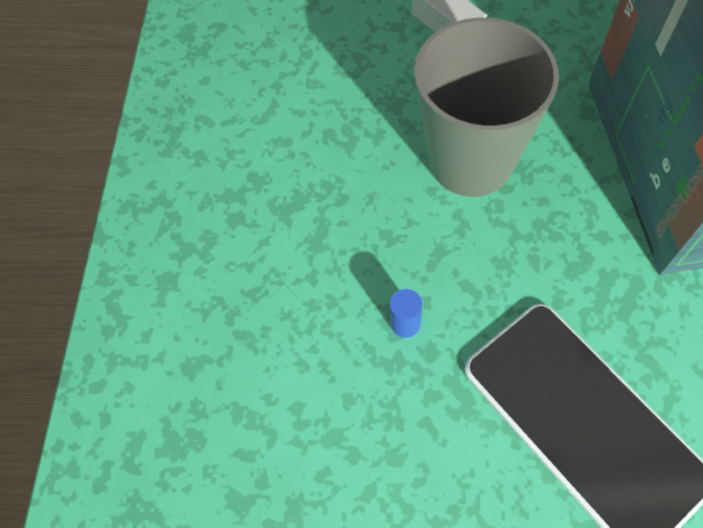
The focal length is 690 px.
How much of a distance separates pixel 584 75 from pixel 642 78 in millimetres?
97

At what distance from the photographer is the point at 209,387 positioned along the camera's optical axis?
0.427 meters

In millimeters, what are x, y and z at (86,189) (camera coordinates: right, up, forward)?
(-525, 148, 1409)

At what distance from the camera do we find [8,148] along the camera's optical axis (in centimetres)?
146.3

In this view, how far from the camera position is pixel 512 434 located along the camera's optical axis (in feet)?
1.323

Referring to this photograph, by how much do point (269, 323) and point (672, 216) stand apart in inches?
10.15

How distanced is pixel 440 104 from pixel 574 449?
0.777ft

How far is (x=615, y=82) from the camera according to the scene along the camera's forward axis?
1.513ft

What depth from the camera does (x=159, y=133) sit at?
0.512 meters

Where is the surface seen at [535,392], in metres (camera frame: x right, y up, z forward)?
(0.109, -0.076, 0.405)

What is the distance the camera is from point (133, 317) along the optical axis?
0.450 m

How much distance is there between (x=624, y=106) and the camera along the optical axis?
45.4 centimetres

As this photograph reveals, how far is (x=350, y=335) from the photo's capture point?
436 mm

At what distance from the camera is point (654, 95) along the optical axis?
0.410m

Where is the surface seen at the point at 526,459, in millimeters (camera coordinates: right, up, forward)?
(102, -113, 397)

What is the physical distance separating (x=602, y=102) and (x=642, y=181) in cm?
7.8

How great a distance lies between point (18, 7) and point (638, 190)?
161.1 centimetres

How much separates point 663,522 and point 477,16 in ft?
1.197
